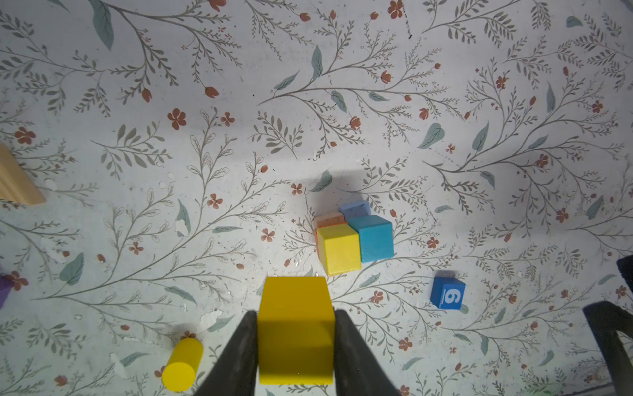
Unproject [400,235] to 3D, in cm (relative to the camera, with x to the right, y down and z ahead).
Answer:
(11.7, 4.3, 25.6)

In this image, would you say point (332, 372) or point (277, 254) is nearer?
point (332, 372)

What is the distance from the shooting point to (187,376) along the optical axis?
0.694 ft

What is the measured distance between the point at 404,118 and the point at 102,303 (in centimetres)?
35.7

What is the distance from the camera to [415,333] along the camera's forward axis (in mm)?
277

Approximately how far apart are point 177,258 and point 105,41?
19.3cm

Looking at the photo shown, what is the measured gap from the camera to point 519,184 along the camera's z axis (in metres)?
0.268

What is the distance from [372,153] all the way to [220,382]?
0.734 ft

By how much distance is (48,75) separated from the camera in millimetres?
191

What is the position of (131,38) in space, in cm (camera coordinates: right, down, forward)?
(-14.6, -12.9, 19.6)

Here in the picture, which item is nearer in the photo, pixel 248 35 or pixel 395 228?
pixel 248 35

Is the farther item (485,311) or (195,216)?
(485,311)

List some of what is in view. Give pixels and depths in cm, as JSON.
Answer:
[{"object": "yellow block", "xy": [295, 329], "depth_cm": 8.5}, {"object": "yellow cube", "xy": [340, 249], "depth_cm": 18.3}, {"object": "teal cube", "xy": [371, 236], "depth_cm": 18.5}, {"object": "yellow cylinder", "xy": [182, 365], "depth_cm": 21.0}]

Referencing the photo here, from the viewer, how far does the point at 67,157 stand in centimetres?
20.1

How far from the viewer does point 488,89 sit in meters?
0.247

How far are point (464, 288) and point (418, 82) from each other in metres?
0.239

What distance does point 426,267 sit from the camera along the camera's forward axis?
267mm

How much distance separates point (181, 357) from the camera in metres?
0.214
